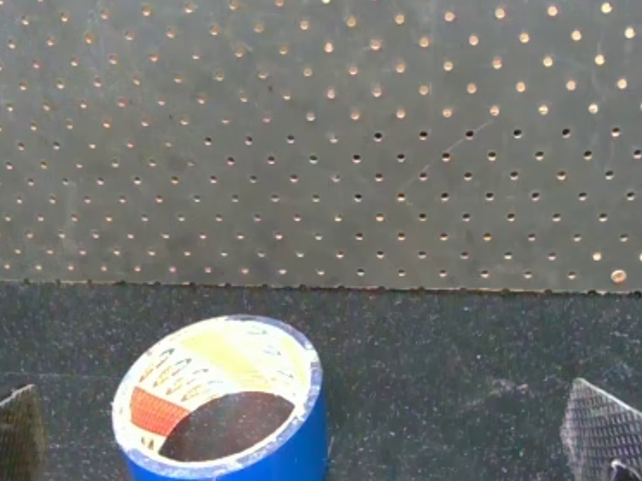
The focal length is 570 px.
The point at (435,247) sits 35.1 cm from the camera.
The point at (371,411) sits 28.9 cm from the camera.
The estimated depth of the point at (242,473) from the camera is 21.1 cm.
The point at (435,247) lies at a distance from the point at (615,454) of about 26.8 cm.
By my estimate, the point at (615,454) is 8.6 cm from the camera.
By my estimate, the point at (501,285) is 35.8 cm from the camera.
The point at (377,97) lies at roughly 31.2 cm from the camera.
The picture puts the point at (565,471) at a depth of 25.4 cm.
